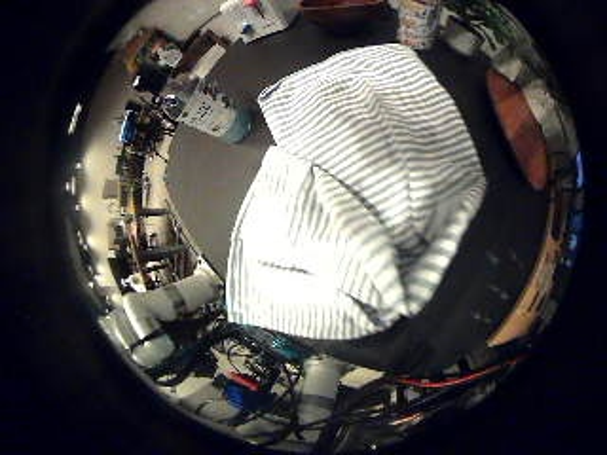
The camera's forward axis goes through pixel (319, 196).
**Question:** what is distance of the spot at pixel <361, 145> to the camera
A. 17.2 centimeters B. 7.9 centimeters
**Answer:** A.

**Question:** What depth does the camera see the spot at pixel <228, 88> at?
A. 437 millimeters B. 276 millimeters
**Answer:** B.

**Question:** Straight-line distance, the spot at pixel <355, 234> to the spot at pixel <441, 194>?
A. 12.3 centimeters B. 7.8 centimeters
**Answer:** A.

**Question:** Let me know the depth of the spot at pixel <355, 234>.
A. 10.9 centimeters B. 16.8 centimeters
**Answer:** A.

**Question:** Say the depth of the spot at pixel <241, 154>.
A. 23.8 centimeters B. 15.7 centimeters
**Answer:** A.

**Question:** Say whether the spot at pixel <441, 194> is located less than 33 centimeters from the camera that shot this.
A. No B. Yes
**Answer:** B.

